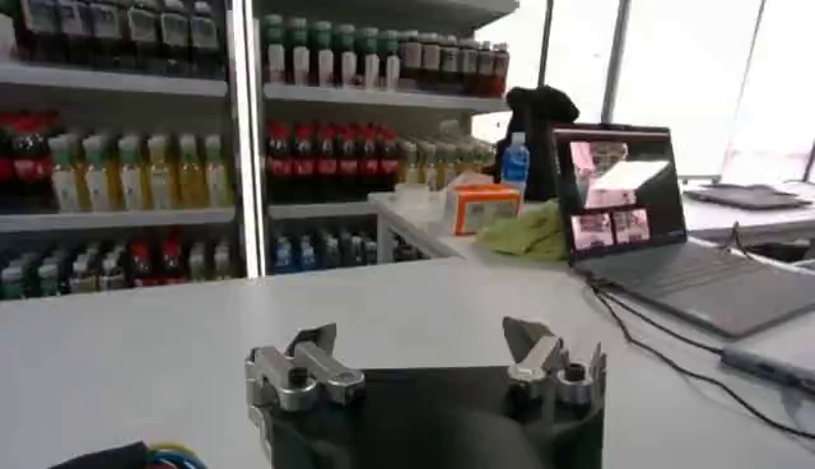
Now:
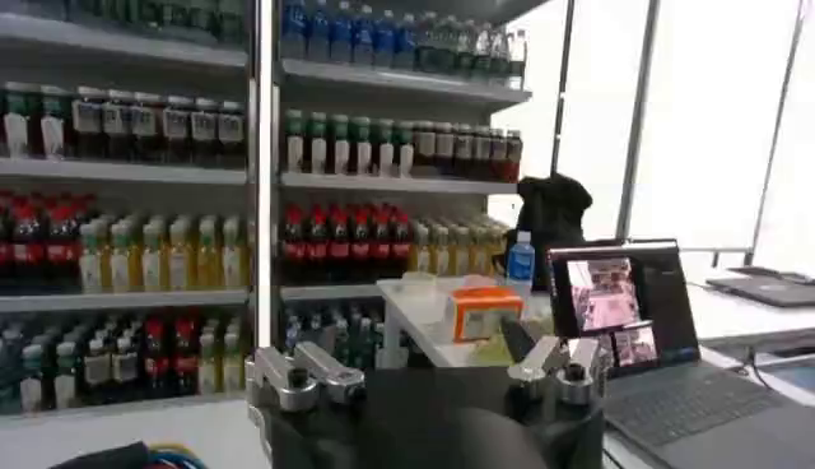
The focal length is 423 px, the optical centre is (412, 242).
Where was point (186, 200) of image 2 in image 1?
[162, 115]
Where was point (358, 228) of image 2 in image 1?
[345, 144]
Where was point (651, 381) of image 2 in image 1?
[645, 256]
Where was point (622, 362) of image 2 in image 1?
[619, 240]
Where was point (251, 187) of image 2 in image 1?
[233, 100]
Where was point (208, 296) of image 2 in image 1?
[194, 215]
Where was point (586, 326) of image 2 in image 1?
[587, 206]
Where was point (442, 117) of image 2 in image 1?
[428, 28]
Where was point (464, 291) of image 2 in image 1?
[463, 186]
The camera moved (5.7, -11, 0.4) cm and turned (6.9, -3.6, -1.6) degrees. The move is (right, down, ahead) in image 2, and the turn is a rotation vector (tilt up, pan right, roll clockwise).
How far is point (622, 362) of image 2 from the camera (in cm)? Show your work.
Same point in image 1: (619, 240)
Lens distortion: small
Corrected for the turn = (619, 240) rotated by (-6.9, 3.6, 1.6) degrees = (654, 298)
Parallax in y = 298 - 362 = -64 px
Pixels from centre = 298 - 242 = 56 px
Depth = (focal length × move down - pixels from centre × move ahead) / parallax = (423 × (-11) - 56 × 0.4) / (-64) = (-4653 - 22.4) / (-64) = -4675.4 / (-64) = 73.1 cm
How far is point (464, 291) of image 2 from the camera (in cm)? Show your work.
Same point in image 1: (463, 186)
Lens distortion: small
Corrected for the turn = (463, 186) rotated by (-6.9, 3.6, 1.6) degrees = (491, 239)
Parallax in y = 239 - 291 = -52 px
Pixels from centre = 239 - 242 = -3 px
Depth = (focal length × move down - pixels from centre × move ahead) / parallax = (423 × (-11) - (-3) × 0.4) / (-52) = (-4653 - (-1.2)) / (-52) = -4651.8 / (-52) = 89.5 cm
